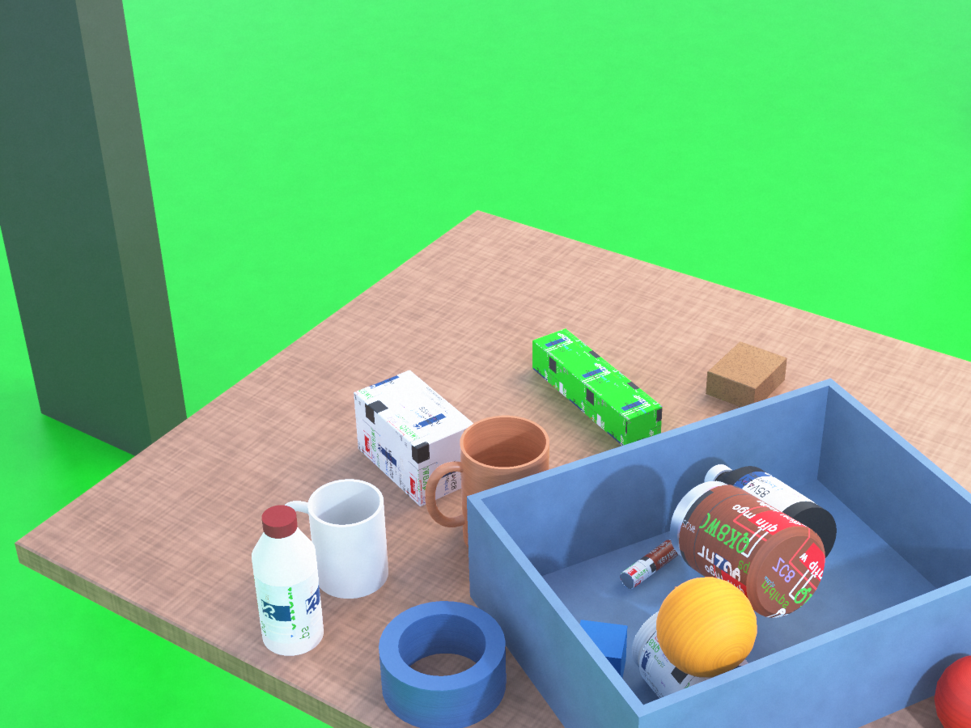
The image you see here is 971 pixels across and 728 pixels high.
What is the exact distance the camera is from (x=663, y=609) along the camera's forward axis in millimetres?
1261

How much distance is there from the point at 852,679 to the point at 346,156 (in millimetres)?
2933

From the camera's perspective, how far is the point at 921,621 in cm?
129.7

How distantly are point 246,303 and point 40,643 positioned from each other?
1.071 meters

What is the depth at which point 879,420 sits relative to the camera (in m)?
1.497

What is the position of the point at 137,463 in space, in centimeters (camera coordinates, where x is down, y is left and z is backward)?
(10.5, 36.7, -166.1)

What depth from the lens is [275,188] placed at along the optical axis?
3.900m

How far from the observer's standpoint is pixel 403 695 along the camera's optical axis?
4.373ft

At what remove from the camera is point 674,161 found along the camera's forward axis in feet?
13.064

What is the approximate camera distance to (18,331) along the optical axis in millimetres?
3378

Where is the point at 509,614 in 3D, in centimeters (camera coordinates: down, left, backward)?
(22.2, -2.1, -139.4)

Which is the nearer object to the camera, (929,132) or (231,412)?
(231,412)

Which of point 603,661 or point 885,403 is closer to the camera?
point 603,661

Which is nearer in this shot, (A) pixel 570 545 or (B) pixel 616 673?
(B) pixel 616 673

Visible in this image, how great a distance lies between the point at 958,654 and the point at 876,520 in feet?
0.686

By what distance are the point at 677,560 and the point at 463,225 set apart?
0.709m

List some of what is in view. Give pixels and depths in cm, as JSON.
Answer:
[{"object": "box", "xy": [596, 387], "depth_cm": 169.1}]

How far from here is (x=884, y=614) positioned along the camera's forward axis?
1.277 meters
